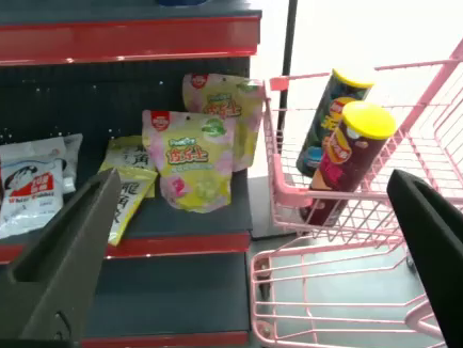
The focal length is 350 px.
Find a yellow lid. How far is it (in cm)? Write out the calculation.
Location: (368, 119)
Edges: (342, 109), (395, 130)
Span in pixels = √((395 - 342)² + (130 - 109)²) = 57 px
Real span ≈ 6.8 cm
Distance = focal length · real span / span in pixels = 350 · 6.8 / 57 = 41.8 cm
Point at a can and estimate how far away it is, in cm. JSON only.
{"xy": [351, 81], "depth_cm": 50.3}
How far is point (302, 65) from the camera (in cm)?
214.2
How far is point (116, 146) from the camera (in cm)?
83.1
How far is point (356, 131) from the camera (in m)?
0.43
